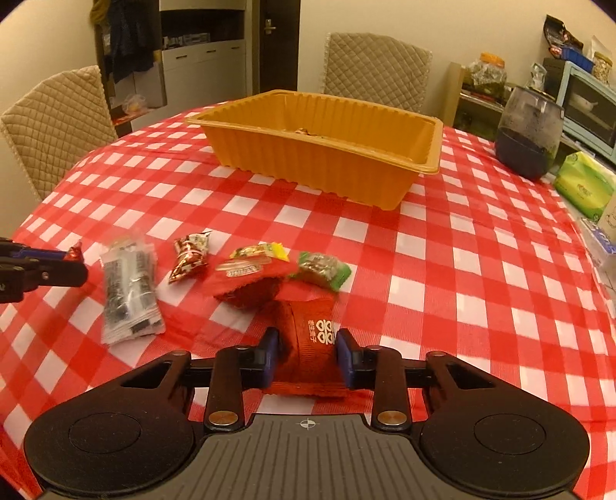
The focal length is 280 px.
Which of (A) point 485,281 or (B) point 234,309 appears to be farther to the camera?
(A) point 485,281

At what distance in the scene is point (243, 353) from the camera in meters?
0.094

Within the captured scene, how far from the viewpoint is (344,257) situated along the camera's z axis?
22.8 centimetres

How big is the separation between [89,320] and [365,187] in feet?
0.865

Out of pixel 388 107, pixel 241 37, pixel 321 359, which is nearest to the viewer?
pixel 321 359

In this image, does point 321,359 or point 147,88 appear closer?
point 321,359

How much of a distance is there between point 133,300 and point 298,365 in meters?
0.118

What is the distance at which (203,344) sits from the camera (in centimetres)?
16.8

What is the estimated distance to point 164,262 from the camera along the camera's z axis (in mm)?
216

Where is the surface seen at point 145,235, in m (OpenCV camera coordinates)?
(-0.153, -0.029, 0.239)

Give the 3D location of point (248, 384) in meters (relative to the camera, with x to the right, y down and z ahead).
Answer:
(-0.020, 0.040, 0.089)

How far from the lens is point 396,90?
96.3cm

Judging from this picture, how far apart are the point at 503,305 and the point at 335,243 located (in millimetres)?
154

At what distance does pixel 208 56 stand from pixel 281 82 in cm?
95.5

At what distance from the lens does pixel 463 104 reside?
1030 millimetres

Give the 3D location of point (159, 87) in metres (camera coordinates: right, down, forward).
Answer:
(-1.172, -1.407, 1.725)

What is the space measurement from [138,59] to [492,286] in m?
2.510

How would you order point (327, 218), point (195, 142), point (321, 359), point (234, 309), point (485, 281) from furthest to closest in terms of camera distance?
point (195, 142) > point (327, 218) > point (485, 281) > point (234, 309) > point (321, 359)

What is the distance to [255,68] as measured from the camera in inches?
103.43

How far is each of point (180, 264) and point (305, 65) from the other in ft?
4.696

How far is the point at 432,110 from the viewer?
1128 millimetres

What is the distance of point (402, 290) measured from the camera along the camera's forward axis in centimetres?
20.6

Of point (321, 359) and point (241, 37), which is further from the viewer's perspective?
point (241, 37)
